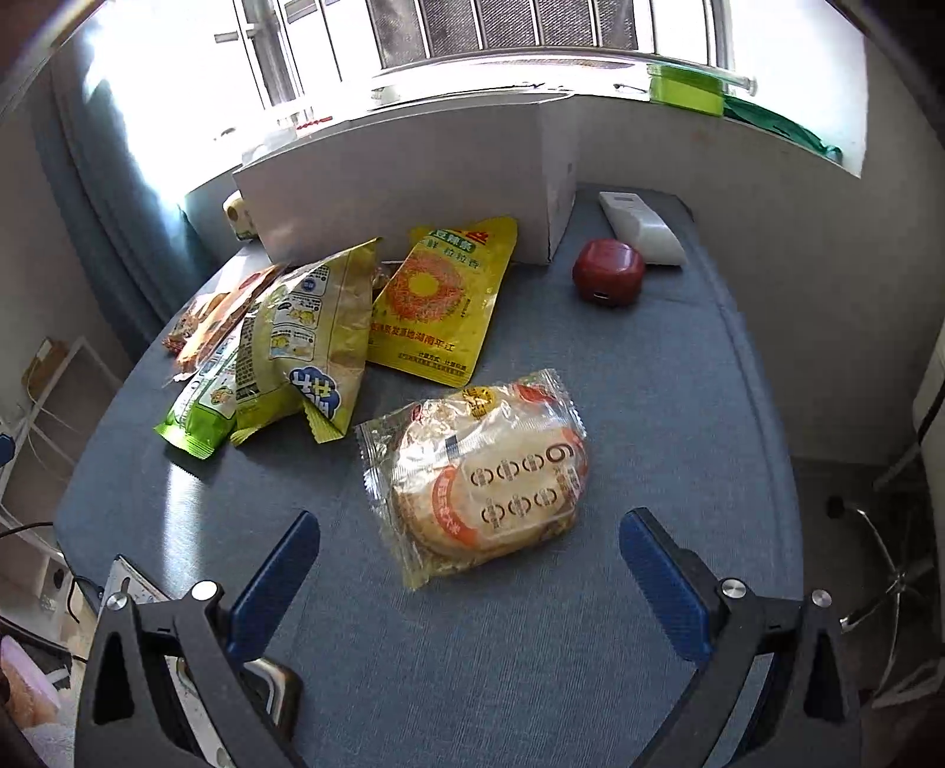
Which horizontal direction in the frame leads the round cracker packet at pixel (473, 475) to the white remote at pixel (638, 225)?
right
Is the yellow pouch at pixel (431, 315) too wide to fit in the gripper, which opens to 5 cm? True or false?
true
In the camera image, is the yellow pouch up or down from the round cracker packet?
up
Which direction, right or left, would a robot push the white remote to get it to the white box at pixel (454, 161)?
left
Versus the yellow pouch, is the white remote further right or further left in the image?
right
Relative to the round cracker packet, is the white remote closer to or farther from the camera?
farther
